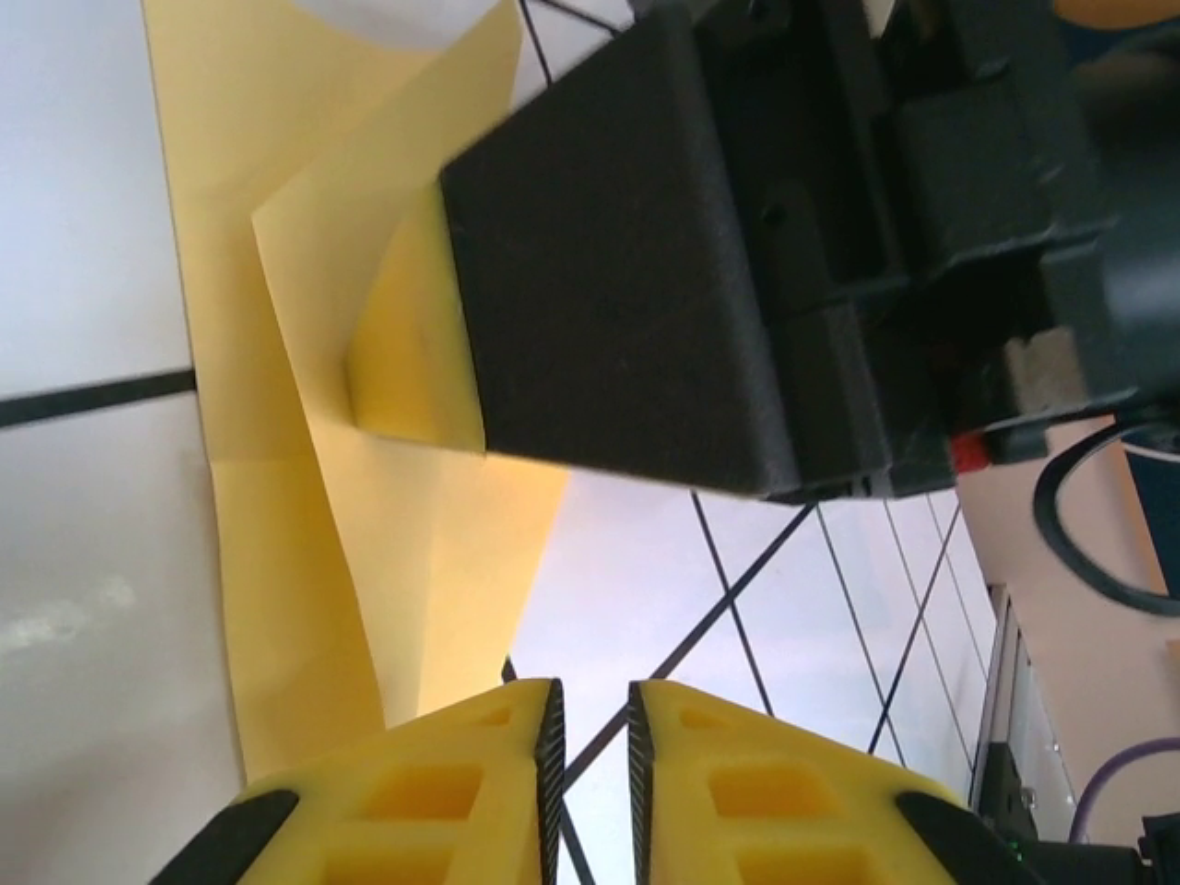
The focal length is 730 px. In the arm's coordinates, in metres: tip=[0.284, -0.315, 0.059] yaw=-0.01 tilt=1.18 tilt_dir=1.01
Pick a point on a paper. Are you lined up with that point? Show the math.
Paper: pixel (314, 461)
Going straight down, the gripper lands at: (360, 729)
Offset right in the picture ≈ -0.016 m
Offset up in the picture ≈ 0.043 m
Picture right, in the arm's axes = (cos(yaw), sin(yaw)) = (cos(-0.01), sin(-0.01)) = (1.000, -0.010)
Picture up, in the arm's axes = (-sin(yaw), cos(yaw)) = (0.010, 1.000)
Move = offset right × picture right + offset up × picture up = -0.016 × (1.000, -0.010) + 0.043 × (0.010, 1.000) = (-0.016, 0.043) m
Target = tip + move = (0.284, -0.315) + (-0.016, 0.043) = (0.268, -0.272) m
Length of the move = √((-0.016)² + 0.043²) = 0.046 m
Lined up (within 0.02 m)? 0.046 ≥ 0.02, so no
